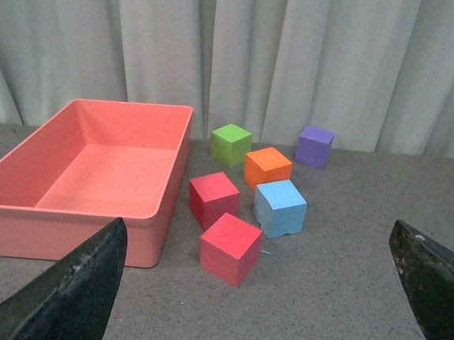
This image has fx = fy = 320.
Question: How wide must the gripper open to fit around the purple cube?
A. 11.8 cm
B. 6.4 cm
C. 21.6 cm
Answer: B. 6.4 cm

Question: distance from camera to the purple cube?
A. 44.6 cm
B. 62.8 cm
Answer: B. 62.8 cm

